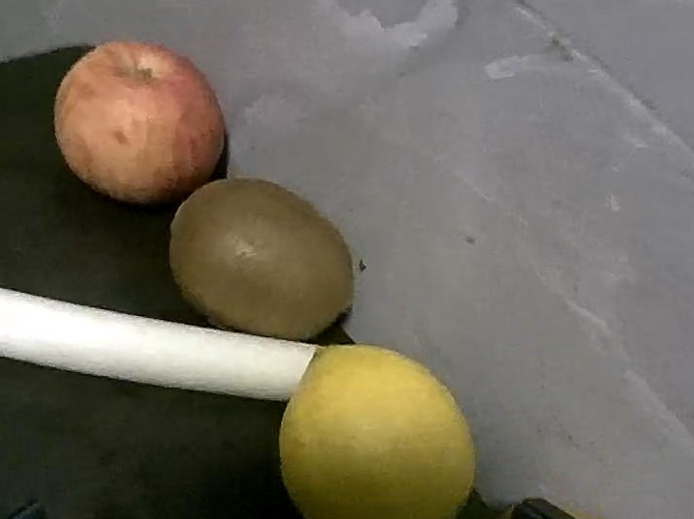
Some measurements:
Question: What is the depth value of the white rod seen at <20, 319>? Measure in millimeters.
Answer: It's roughly 211 millimeters from the lens.

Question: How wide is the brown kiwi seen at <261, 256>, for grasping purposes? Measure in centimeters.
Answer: Somewhere near 6.2 centimeters.

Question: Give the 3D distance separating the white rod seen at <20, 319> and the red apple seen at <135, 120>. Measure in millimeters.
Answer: Roughly 82 millimeters.

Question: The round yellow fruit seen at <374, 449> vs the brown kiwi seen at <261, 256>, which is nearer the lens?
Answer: The round yellow fruit is in front.

